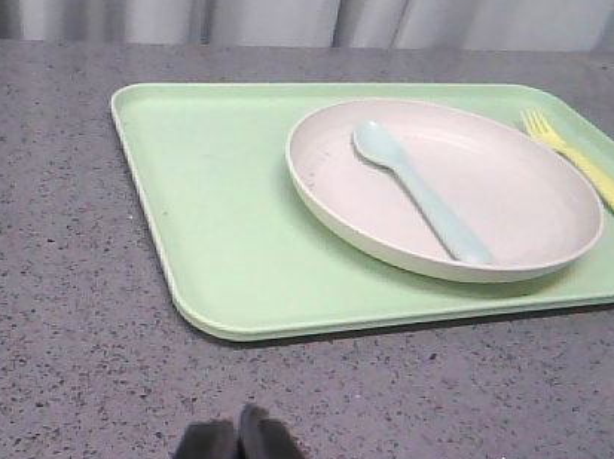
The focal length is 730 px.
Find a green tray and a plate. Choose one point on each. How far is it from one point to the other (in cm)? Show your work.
Green tray: pixel (254, 269), depth ≈ 40.2 cm
Plate: pixel (528, 205), depth ≈ 47.8 cm
Gap across the image ≈ 18.6 cm
Depth gap = 47.8 - 40.2 = 7.6 cm
Total distance = √(gap across the image² + depth gap²) = √(18.6² + 7.6²) = 20.1 cm
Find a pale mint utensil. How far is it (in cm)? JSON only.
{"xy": [373, 143], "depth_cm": 50.4}
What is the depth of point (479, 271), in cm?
38.6
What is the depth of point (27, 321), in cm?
35.2
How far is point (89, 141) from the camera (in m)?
0.486
